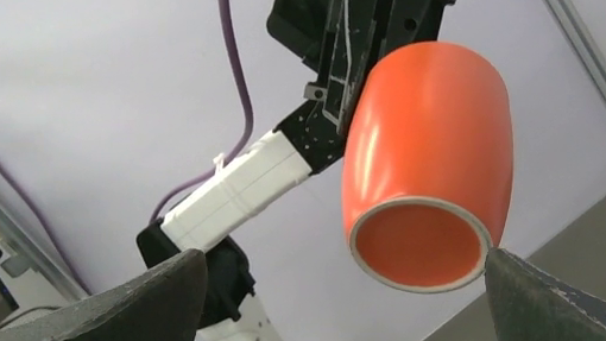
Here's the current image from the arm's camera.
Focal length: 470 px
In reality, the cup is 0.071 m wide.
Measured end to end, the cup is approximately 0.118 m.
